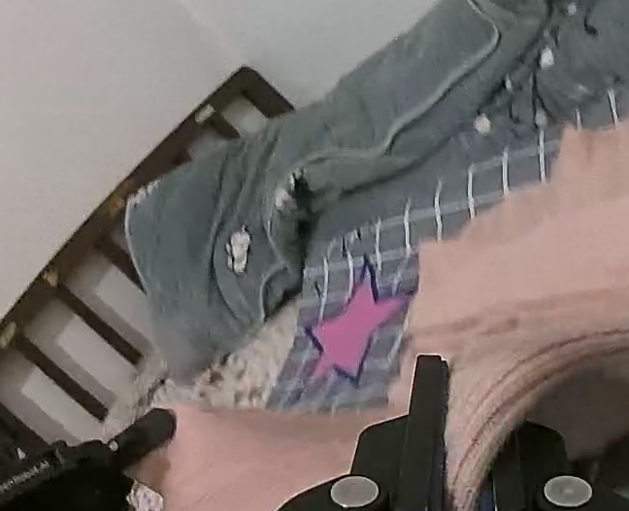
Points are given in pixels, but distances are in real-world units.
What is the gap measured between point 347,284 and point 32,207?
0.74 m

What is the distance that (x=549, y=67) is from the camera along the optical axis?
54.3cm

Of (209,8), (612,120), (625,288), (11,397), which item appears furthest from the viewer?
(209,8)

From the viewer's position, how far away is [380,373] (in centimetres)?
53.0

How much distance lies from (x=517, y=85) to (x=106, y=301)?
895mm

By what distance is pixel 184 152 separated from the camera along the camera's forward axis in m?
1.29

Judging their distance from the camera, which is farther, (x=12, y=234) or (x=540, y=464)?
(x=12, y=234)

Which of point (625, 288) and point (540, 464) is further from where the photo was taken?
point (625, 288)

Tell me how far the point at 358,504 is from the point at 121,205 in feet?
3.89

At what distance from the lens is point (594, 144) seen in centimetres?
48.4

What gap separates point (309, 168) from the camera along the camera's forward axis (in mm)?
791

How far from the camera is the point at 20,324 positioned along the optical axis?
1.04m

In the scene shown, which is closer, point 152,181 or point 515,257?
point 515,257

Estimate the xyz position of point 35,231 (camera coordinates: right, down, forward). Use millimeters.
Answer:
(-561, -39, 1100)

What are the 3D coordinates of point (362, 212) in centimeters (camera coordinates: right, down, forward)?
(6.1, -5.4, 75.5)

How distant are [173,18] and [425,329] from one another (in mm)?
1183

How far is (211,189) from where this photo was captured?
1.06m

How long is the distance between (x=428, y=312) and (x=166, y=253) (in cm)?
65.2

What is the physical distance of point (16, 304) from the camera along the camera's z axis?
3.420 feet

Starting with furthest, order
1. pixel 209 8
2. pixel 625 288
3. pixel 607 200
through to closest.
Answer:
1. pixel 209 8
2. pixel 607 200
3. pixel 625 288

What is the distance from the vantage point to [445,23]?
68.8 centimetres

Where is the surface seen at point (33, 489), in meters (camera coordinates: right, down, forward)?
(-0.153, 0.120, 0.273)

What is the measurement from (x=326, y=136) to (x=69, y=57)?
73.4 centimetres
